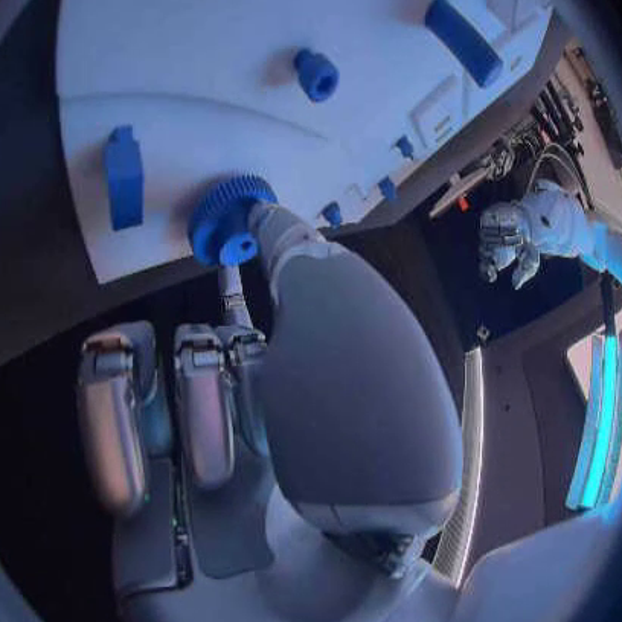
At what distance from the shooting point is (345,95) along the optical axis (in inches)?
3.41

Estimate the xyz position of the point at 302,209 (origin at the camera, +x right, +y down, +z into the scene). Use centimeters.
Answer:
(-0.7, -8.3, 19.8)

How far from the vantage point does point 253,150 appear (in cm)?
9.5

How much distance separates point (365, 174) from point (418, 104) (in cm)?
8.6

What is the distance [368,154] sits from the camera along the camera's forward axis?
0.553 ft

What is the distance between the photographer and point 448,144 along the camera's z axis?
250 millimetres

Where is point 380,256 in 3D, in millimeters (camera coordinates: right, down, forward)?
(428, -262, 1206)

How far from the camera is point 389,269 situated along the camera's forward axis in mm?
1243

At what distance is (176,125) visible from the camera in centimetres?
5.5

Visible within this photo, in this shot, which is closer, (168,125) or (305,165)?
(168,125)

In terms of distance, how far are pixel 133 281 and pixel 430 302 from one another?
6.196 feet

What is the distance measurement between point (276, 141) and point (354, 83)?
5.0 cm

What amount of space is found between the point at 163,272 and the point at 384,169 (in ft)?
0.847

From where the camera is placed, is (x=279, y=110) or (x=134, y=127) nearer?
(x=134, y=127)

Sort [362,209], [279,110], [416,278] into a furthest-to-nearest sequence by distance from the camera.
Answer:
[416,278] → [362,209] → [279,110]

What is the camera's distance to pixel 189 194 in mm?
92

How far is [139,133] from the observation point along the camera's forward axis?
46mm

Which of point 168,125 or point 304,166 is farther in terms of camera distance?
point 304,166

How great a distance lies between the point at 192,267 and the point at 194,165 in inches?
4.53

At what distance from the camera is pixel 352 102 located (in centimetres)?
9.4

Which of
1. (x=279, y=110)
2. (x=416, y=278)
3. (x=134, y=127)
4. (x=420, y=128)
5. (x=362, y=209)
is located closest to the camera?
(x=134, y=127)

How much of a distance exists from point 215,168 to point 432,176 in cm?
48.2

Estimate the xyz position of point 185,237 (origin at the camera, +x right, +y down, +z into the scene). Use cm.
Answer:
(-8.6, -4.1, 11.9)
